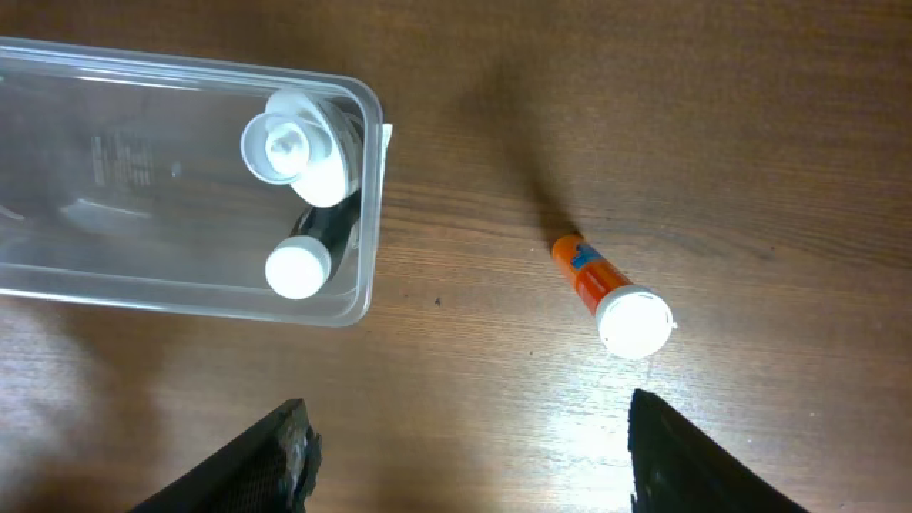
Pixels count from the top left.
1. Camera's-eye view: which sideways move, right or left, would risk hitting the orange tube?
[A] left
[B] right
[B] right
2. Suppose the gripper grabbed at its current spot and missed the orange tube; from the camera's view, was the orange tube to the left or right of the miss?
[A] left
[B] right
[B] right
